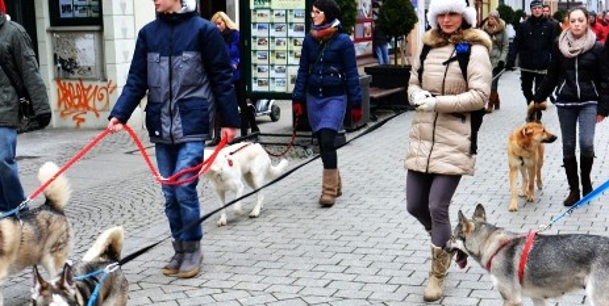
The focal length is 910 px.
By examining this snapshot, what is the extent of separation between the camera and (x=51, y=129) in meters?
15.2

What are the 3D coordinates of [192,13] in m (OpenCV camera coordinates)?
(-0.77, -0.96, 6.41)

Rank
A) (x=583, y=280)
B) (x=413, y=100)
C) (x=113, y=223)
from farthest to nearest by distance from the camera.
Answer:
(x=113, y=223) → (x=413, y=100) → (x=583, y=280)

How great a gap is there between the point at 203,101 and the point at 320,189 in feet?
12.1

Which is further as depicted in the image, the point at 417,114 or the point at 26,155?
the point at 26,155

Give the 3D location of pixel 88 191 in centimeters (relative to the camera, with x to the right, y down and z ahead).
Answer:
(-229, 41, 1001)

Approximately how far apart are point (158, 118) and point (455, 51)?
2.09 m

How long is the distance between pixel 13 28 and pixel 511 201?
4704 mm

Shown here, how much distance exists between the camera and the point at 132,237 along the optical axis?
7.79 meters

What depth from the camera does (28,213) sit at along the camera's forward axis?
19.7ft

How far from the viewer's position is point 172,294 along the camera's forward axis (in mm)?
6095

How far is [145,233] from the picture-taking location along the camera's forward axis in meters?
7.92

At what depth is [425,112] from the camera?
5821 mm

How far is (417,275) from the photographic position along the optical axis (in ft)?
20.9

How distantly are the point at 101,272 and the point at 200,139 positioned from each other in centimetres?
219

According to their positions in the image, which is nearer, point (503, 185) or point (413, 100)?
point (413, 100)

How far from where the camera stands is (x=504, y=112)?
57.4 feet

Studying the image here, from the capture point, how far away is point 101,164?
11.7 metres

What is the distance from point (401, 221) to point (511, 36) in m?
23.8

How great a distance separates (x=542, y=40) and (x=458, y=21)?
905 centimetres

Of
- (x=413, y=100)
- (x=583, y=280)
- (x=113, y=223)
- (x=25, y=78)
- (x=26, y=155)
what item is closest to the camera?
(x=583, y=280)

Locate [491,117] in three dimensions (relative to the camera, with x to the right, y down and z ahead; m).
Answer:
(3.43, -0.65, 16.57)

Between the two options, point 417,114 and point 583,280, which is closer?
point 583,280
